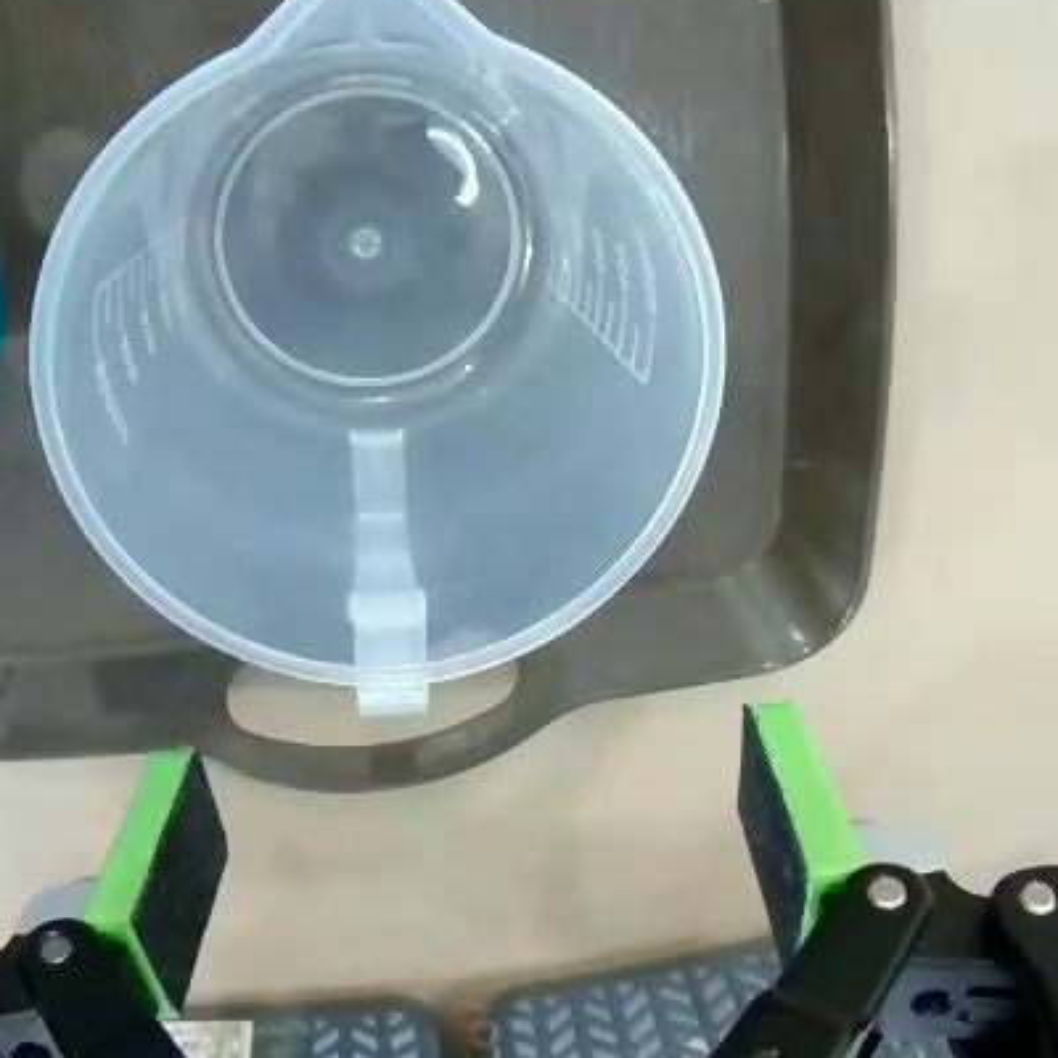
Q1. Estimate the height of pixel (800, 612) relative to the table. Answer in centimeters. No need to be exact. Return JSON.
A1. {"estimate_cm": 2}

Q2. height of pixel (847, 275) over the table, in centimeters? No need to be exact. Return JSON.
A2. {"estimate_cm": 2}

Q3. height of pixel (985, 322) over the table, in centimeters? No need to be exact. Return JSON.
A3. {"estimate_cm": 0}

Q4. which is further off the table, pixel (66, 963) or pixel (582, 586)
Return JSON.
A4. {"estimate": "pixel (66, 963)"}

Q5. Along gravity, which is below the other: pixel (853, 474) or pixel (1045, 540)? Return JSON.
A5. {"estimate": "pixel (1045, 540)"}

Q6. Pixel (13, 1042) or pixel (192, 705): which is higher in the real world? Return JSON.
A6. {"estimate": "pixel (13, 1042)"}

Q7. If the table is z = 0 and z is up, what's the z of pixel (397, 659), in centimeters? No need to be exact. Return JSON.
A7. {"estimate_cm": 12}

